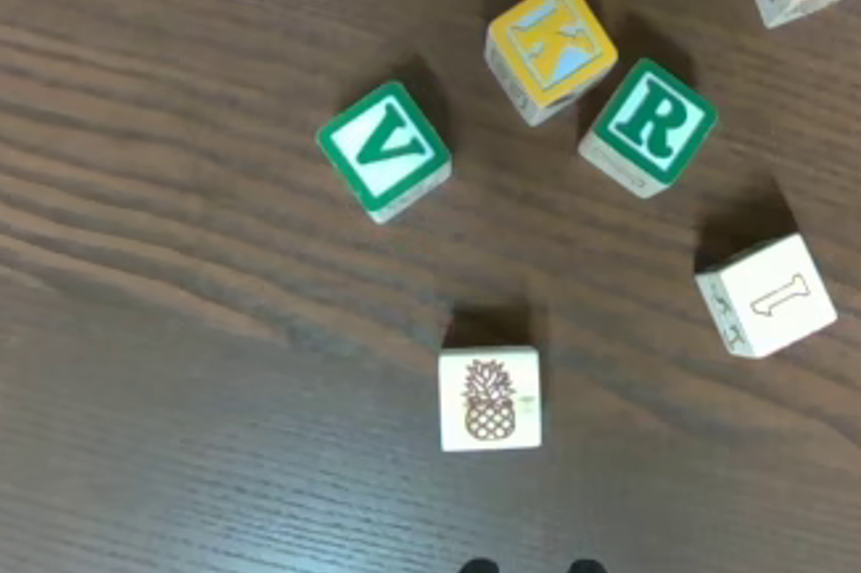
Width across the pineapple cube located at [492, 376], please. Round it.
Around 3cm

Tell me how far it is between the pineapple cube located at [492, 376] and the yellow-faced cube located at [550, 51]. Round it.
Around 10cm

